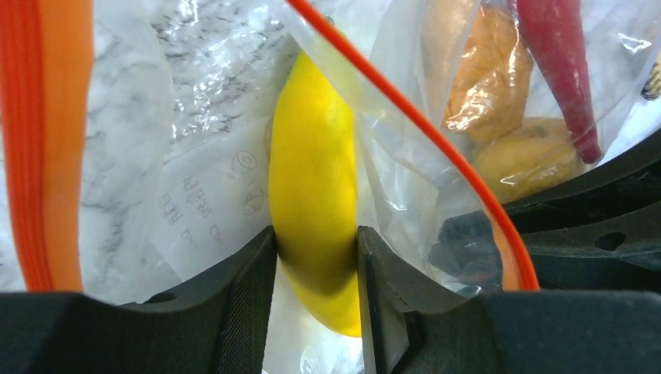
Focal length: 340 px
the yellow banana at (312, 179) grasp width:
0.034 meters
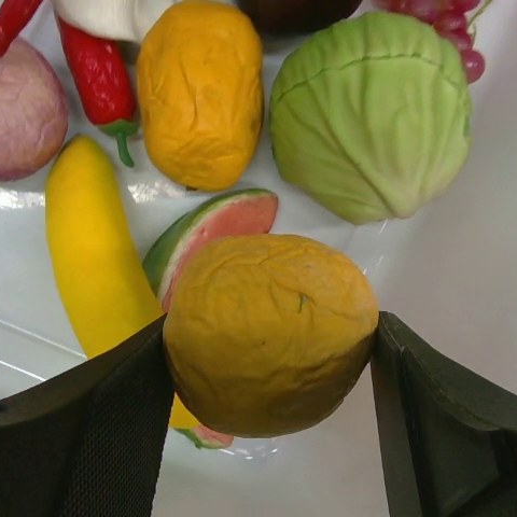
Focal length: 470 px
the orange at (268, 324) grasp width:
0.053 meters
